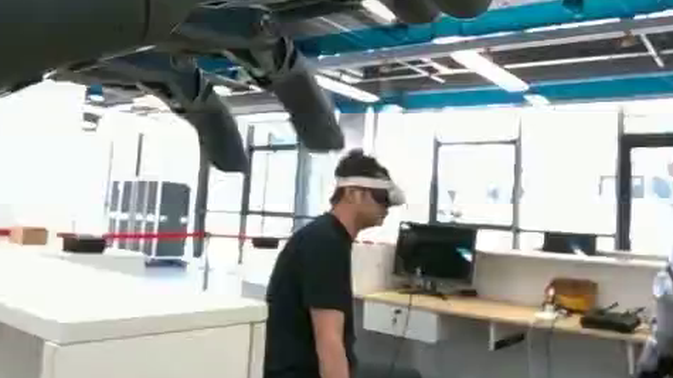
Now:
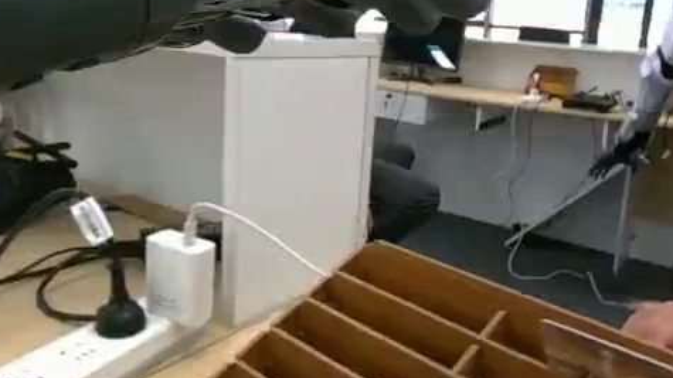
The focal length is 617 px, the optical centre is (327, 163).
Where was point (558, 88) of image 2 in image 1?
[579, 303]
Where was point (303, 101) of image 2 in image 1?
out of view
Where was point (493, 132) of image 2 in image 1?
[513, 351]
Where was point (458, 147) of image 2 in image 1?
[477, 369]
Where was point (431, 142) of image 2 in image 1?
[447, 362]
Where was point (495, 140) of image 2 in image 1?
[517, 360]
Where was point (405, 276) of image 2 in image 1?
out of view
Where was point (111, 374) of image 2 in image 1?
out of view
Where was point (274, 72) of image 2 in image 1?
[104, 354]
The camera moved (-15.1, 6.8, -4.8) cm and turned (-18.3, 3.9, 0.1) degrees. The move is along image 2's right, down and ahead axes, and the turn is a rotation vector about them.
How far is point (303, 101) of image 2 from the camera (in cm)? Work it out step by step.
Same point in image 1: out of view, so can't triangulate
Depth by eye ≈ 54.5 cm
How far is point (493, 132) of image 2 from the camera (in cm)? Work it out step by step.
Same point in image 1: (513, 351)
Lens distortion: small
With the camera's turn undone = (513, 351) rotated by (18.3, -3.9, -0.1) degrees = (461, 147)
Shift in x = 461 - 493 = -32 px
Pixels from centre = 461 - 327 = 134 px
Depth = (focal length × move right - pixels from centre × move ahead) / shift = (617 × (-15.1) - 134 × (-4.8)) / (-32) = (-9316.7 - (-643.2)) / (-32) = -8673.5 / (-32) = 271.0 cm
